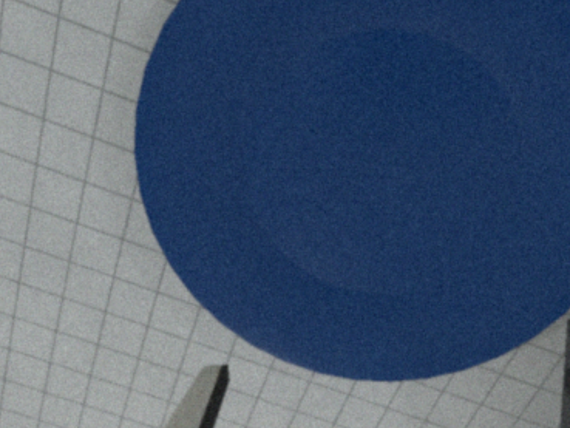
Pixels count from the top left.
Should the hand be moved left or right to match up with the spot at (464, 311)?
Right, judging by the image.

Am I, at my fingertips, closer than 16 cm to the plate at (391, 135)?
yes

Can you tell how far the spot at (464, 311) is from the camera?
Looks like 23.5 cm.

